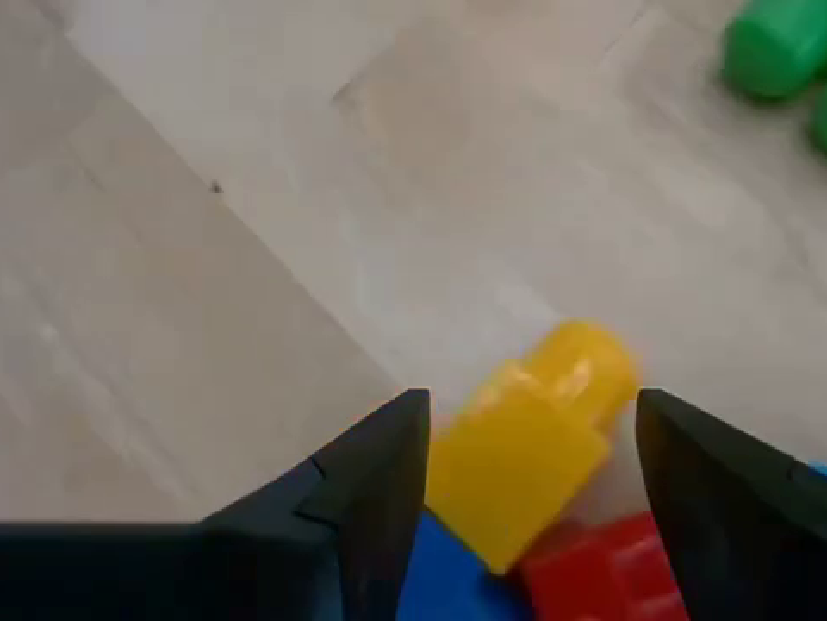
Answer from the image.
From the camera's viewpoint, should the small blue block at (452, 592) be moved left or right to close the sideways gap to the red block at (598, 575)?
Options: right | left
right
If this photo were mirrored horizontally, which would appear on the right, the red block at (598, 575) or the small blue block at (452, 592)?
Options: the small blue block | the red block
the small blue block
